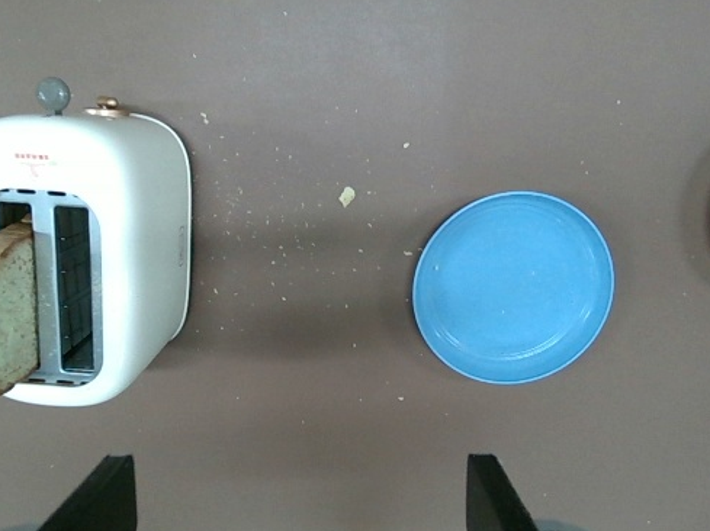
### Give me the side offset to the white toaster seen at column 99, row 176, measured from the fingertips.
left by 158mm

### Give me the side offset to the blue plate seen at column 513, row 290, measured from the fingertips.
right by 186mm

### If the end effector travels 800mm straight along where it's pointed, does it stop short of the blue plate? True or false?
false

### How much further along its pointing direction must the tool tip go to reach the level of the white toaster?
238mm

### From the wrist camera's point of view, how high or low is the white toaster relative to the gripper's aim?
up by 96mm

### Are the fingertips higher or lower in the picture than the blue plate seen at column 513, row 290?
lower

